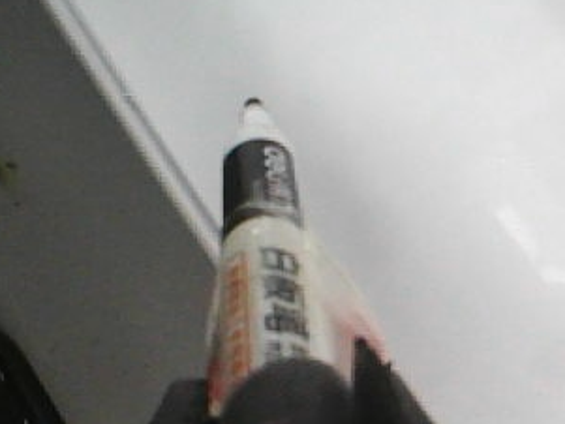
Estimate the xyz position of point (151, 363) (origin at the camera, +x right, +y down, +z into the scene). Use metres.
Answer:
(-0.154, 0.177, 1.085)

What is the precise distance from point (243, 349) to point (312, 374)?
1.0 centimetres

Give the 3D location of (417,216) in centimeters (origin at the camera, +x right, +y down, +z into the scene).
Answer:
(5.4, 0.2, 36.9)

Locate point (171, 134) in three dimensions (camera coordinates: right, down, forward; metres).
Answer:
(-0.056, -0.039, 0.463)

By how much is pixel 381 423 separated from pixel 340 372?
0.020m

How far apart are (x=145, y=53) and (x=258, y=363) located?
1.197 feet

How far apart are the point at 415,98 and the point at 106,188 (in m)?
0.818

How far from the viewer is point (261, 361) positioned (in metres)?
0.114

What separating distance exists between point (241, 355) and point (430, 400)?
0.972 ft

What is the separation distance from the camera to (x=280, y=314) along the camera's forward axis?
123 millimetres

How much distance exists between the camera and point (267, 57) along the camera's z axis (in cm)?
40.0

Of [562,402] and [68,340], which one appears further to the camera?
[68,340]

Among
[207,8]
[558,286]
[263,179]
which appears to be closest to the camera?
[263,179]

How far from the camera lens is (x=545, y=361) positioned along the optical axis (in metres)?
0.350

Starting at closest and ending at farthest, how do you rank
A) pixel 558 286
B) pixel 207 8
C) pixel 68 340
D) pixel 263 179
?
pixel 263 179 → pixel 558 286 → pixel 207 8 → pixel 68 340

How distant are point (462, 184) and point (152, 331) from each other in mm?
790

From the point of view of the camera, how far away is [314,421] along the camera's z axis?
0.099 meters

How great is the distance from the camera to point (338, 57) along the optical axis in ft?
1.219

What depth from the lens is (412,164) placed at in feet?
1.188

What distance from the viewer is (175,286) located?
3.622 feet

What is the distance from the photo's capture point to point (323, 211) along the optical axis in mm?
404

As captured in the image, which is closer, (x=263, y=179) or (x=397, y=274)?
(x=263, y=179)

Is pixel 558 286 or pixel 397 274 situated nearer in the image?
pixel 558 286
